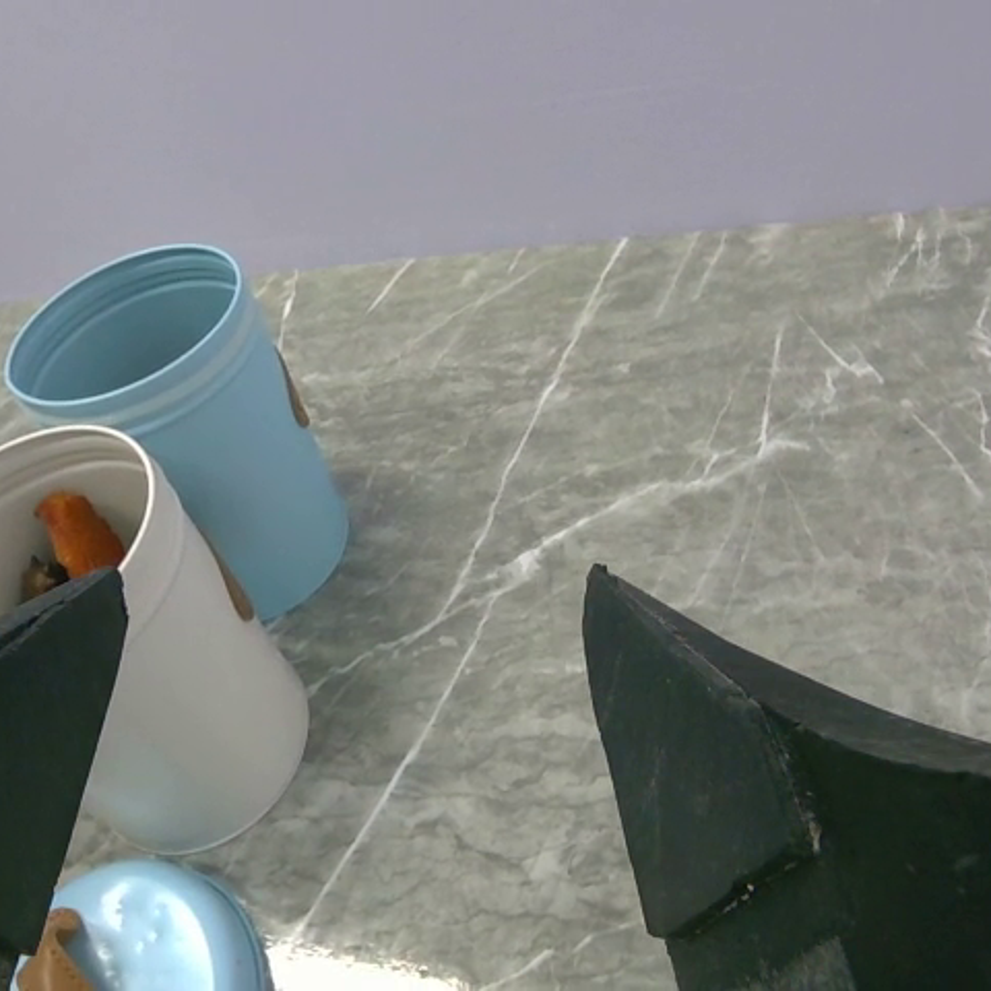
- the blue lid at (147, 930) distance from fingertips (centimetres): 22.0
